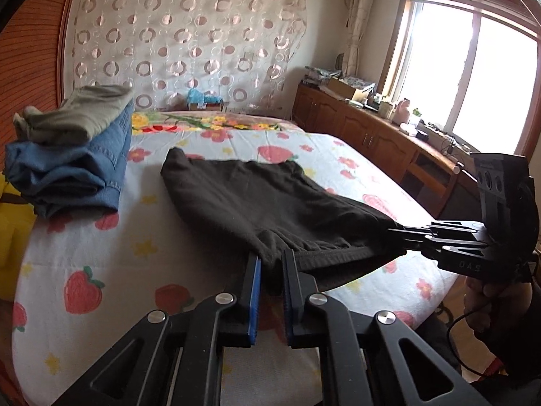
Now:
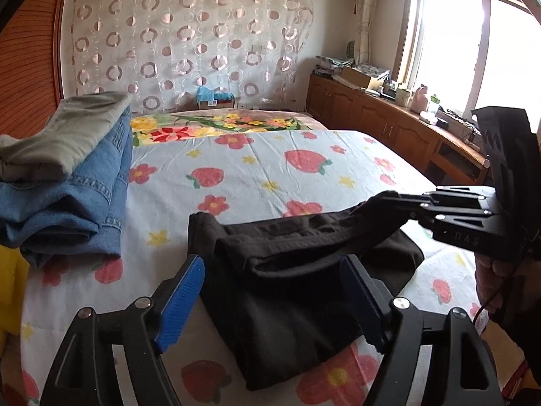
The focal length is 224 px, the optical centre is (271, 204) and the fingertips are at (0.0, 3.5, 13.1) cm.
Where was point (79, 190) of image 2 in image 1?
[95, 153]
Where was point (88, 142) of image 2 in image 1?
[104, 120]
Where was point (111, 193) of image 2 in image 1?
[116, 162]
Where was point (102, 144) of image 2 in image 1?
[112, 125]
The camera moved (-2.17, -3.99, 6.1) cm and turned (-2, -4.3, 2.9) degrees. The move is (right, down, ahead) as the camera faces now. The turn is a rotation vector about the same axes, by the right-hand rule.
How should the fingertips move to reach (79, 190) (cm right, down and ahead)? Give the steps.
Same point in image 1: (95, 153)
Lens distortion: too large to triangulate
Depth ≈ 13.1 cm
Right of the camera ≈ -15.6 cm
Down from the camera ≈ -1.1 cm
From the fingertips = (right, down, depth) - fingertips = (-15.6, -1.1, 13.1) - (0.0, 3.5, 13.1) = (-15.6, -4.6, 0.0) cm
Between the fingers? no
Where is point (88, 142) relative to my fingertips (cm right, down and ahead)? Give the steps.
Same point in image 1: (104, 120)
Lens distortion: too large to triangulate
Depth ≈ 14.4 cm
Right of the camera ≈ -16.5 cm
Down from the camera ≈ -5.5 cm
From the fingertips = (right, down, depth) - fingertips = (-16.5, -5.5, 14.4) - (0.0, 3.5, 13.1) = (-16.5, -9.0, 1.3) cm
Between the fingers? no
